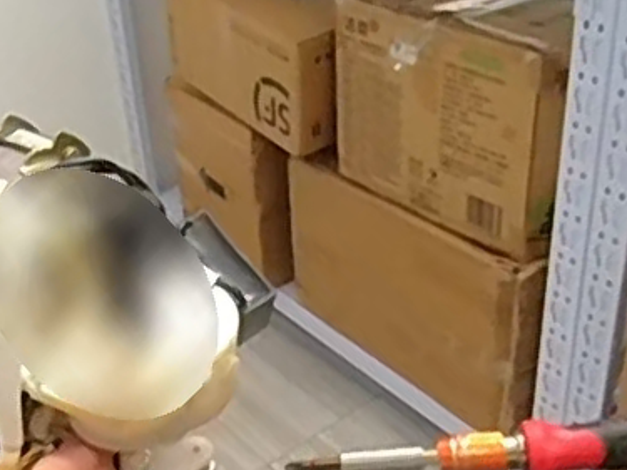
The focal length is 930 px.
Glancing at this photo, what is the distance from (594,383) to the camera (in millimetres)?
1178

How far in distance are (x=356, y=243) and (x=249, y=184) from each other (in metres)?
0.272

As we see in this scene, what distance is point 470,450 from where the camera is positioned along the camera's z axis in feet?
0.857

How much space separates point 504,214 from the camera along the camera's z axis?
1223mm

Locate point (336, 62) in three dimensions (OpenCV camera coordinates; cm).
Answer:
(3.4, -25.4, 137.1)

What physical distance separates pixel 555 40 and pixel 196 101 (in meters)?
0.726

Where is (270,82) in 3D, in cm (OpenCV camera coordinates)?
(-6.7, -23.6, 143.9)

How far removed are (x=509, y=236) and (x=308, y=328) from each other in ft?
1.858

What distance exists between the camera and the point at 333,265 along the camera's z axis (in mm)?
1525

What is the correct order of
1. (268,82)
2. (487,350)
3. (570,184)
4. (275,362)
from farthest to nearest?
(275,362), (268,82), (487,350), (570,184)

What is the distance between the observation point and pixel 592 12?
992 mm

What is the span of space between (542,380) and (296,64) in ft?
1.872

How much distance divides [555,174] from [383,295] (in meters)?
0.368

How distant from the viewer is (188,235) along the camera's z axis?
11.19 inches

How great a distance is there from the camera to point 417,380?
1.475 metres

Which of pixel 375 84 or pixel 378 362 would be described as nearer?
pixel 375 84

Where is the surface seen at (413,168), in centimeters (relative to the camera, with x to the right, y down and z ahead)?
(14.1, -9.4, 131.4)

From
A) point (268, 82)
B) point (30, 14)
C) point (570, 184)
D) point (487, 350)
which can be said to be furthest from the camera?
point (30, 14)

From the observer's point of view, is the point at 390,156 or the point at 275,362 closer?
the point at 390,156

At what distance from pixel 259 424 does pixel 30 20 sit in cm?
98.6

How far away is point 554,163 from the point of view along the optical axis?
1157 millimetres

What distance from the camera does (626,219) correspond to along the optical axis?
3.435 feet

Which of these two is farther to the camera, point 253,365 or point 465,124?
point 253,365
